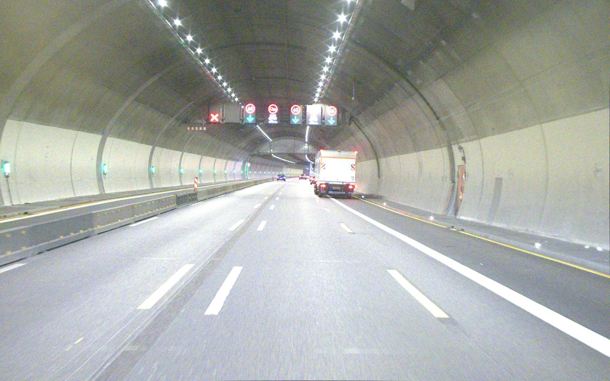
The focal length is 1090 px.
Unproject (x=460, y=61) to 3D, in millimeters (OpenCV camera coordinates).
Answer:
(5154, -4085, 35693)

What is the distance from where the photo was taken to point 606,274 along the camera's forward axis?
17897 mm

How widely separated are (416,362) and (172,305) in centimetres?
423

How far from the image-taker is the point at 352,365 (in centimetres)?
880

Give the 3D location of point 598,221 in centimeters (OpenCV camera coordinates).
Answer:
(668, 79, 2460)

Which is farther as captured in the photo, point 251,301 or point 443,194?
point 443,194

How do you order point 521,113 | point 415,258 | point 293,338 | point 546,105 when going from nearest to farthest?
point 293,338
point 415,258
point 546,105
point 521,113

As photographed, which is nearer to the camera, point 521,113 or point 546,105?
point 546,105

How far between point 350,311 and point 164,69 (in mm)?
42892

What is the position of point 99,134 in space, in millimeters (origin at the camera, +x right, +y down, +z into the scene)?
(-9737, -2482, 52160)

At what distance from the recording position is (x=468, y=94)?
1519 inches

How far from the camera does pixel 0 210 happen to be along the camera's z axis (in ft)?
109

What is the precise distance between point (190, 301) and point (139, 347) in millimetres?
3583

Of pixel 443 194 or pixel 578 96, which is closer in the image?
pixel 578 96

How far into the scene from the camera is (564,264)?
19.5m

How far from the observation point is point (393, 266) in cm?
1852

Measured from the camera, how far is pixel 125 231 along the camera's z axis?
2669 cm

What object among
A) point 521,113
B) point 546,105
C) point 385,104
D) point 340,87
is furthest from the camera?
point 340,87

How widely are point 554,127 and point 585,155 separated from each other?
267cm

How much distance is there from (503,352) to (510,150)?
26.5 meters

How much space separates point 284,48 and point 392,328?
158ft

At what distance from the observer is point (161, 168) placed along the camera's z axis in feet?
253

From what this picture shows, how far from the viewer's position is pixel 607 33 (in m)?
21.2
